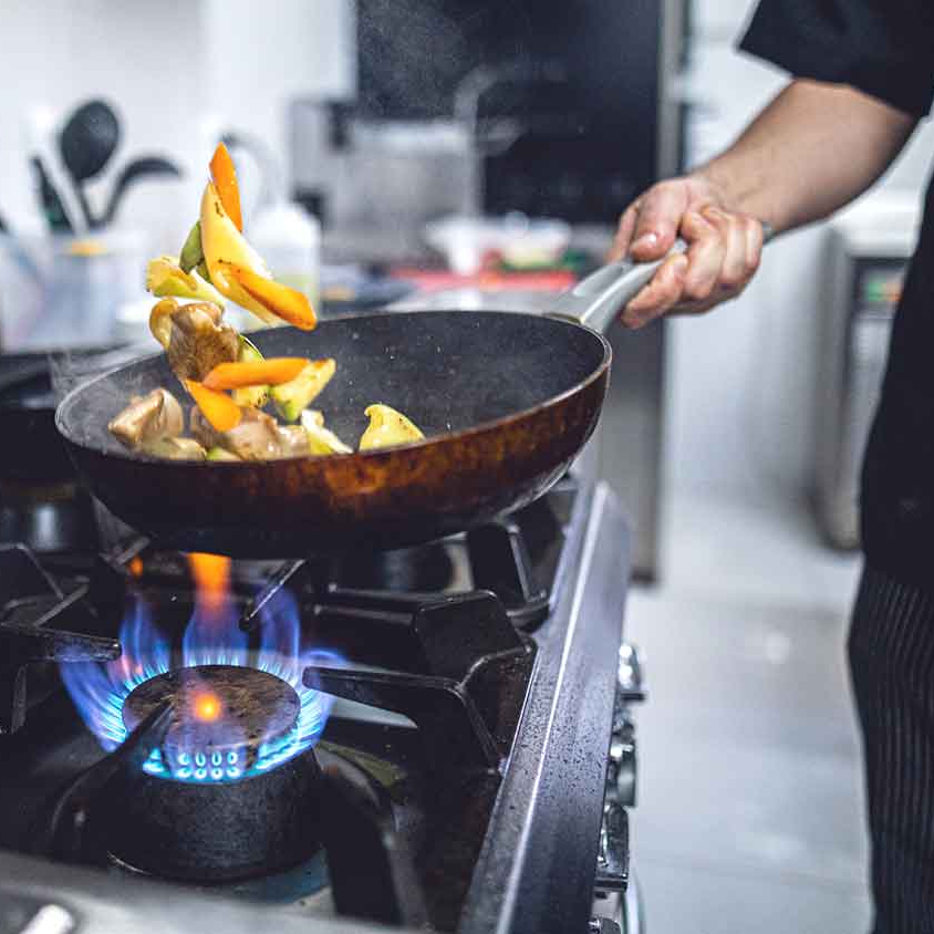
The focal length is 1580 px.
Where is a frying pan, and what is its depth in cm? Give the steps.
Position in the image: (381, 495)
Opposite edges: (102, 499), (610, 371)
Span in pixels = √((610 - 102)² + (499 - 371)²) = 524 px
Actual span ≈ 25.0 cm
Distance = focal length × actual span / span in pixels = 1580 × 25.0 / 524 = 75.4 cm
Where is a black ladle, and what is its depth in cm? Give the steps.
Position in the image: (89, 148)
Opposite edges: (86, 226), (96, 100)
Span in pixels = √((96 - 86)² + (226 - 100)²) = 126 px
Actual span ≈ 11.3 cm
Distance = focal length × actual span / span in pixels = 1580 × 11.3 / 126 = 141.7 cm
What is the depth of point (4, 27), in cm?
150.4
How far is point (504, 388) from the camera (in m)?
0.91
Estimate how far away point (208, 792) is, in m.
0.72
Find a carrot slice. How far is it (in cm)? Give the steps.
Position in the image: (255, 372)
Opposite edges: (201, 381), (309, 362)
Span in pixels = √((309 - 201)² + (381 - 362)²) = 110 px
Actual span ≈ 5.5 cm
Distance = focal length × actual span / span in pixels = 1580 × 5.5 / 110 = 79.0 cm
